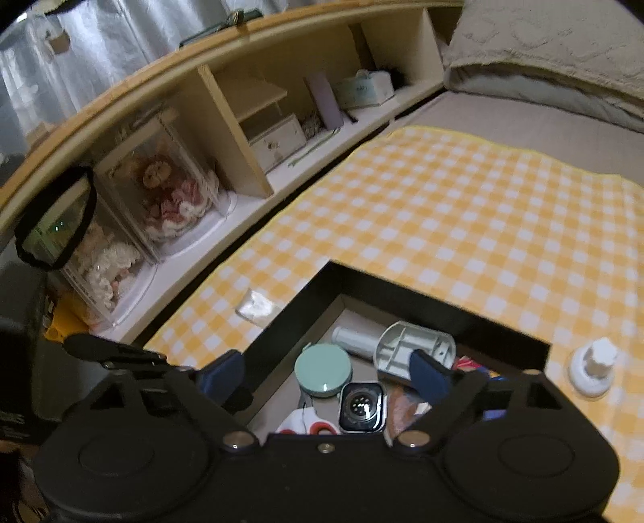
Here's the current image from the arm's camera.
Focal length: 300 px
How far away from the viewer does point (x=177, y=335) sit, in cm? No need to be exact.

Around 35 centimeters.

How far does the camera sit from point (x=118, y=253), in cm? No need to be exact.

Looks like 41 centimeters.

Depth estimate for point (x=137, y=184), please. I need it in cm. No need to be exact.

It's 44 centimeters away.

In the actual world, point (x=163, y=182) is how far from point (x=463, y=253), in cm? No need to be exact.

It comes to 50 centimeters.

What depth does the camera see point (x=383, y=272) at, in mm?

That's 332 millimeters.

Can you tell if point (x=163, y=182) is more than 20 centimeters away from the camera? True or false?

true

